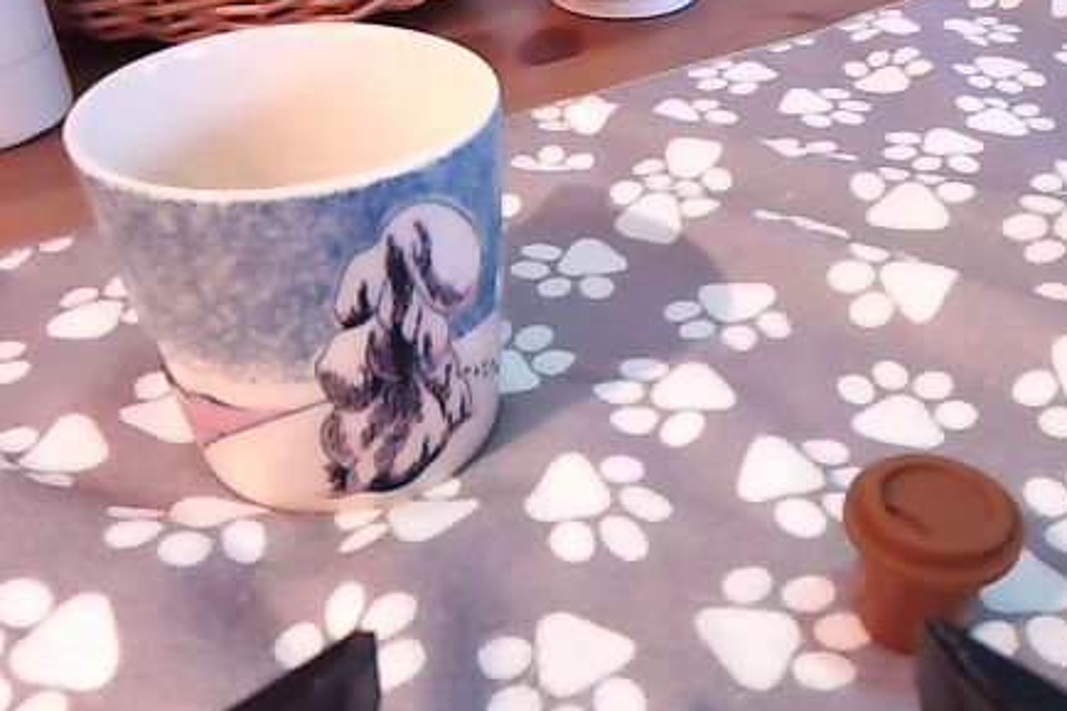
[INFO] width (the capsule): 3.1 centimeters
[INFO] width (the blue cup): 7.0 centimeters
[INFO] the blue cup observed depth: 18.9 centimeters
[INFO] the blue cup max extent: 9.9 centimeters
[INFO] the capsule depth value: 18.5 centimeters
